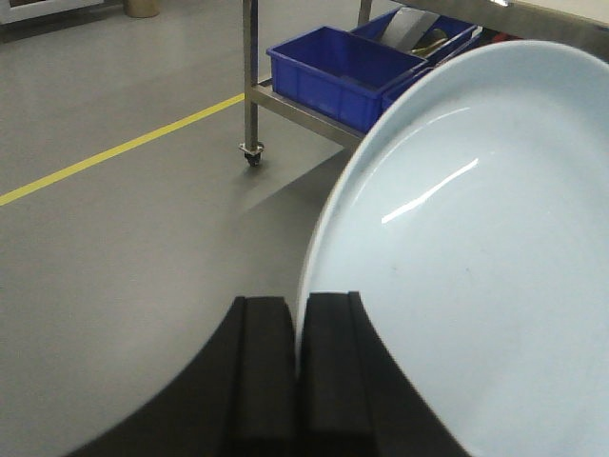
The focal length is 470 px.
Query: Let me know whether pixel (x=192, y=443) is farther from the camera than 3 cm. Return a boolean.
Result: True
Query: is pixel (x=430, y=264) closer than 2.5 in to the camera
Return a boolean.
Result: False
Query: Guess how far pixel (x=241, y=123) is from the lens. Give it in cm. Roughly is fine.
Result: 226 cm.
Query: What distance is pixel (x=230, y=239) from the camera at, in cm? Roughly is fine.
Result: It's 166 cm away.
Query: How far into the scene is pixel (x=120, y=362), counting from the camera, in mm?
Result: Close to 1279 mm.
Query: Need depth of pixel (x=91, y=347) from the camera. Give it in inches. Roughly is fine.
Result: Looks like 51 in.
